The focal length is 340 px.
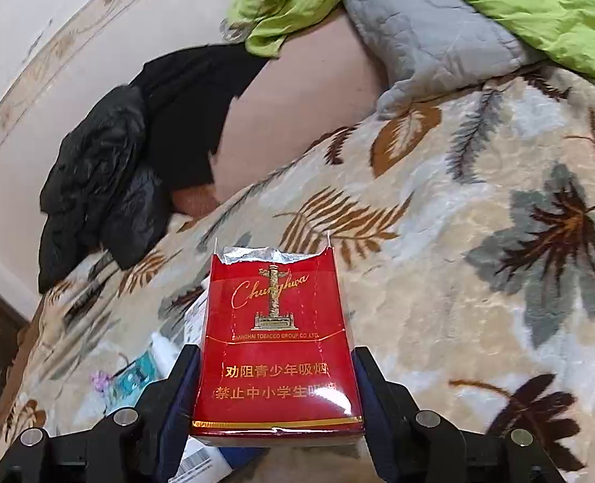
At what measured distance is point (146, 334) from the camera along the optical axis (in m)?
0.367

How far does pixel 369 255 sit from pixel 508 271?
0.395 feet

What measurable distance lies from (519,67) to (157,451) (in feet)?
1.824

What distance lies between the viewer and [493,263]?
0.667ft

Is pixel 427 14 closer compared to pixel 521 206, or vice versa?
pixel 521 206

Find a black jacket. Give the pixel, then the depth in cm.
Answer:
(106, 184), 53.3 cm

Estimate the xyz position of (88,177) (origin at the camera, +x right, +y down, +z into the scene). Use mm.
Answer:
(-400, -132, 548)

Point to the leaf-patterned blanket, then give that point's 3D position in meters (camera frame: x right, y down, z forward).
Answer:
(525, 326), at (0.137, 0.047, 0.161)

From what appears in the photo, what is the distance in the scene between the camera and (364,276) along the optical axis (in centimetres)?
26.5

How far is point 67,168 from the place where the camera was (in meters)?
0.557

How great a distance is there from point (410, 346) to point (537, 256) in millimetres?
111

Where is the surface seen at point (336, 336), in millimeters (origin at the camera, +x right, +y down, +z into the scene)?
(13, 32, 109)

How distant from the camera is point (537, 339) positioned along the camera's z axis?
0.150 meters

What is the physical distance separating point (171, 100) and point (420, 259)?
0.545m

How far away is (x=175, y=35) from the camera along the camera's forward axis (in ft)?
2.199

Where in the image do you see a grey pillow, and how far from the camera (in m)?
(432,38), 0.374 m

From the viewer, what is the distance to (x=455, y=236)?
0.236m

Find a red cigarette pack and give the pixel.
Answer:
(275, 347)

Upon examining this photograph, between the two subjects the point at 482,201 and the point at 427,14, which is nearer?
the point at 482,201

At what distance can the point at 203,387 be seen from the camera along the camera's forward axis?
96mm
